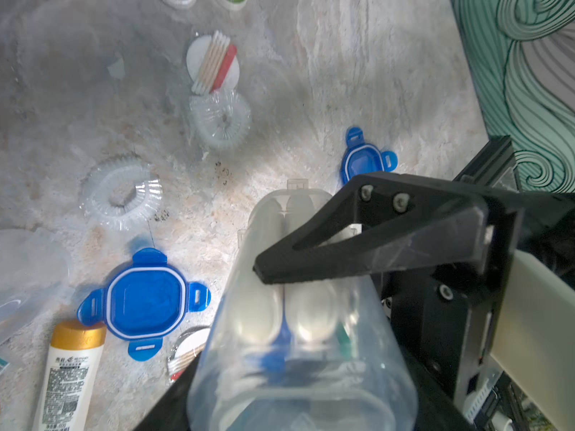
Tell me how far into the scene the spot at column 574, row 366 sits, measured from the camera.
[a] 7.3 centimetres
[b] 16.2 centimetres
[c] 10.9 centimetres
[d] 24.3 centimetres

a

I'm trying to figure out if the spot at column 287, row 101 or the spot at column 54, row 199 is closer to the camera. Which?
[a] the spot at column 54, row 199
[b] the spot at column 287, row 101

a

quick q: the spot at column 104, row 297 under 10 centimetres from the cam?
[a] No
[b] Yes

a

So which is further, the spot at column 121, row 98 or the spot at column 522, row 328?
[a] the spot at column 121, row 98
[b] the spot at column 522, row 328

a

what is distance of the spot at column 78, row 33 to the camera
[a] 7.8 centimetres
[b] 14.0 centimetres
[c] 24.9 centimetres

c

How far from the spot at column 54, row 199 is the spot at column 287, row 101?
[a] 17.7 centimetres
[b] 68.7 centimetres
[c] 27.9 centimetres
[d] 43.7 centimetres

c

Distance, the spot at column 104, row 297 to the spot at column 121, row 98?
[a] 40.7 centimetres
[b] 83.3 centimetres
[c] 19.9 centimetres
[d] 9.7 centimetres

c

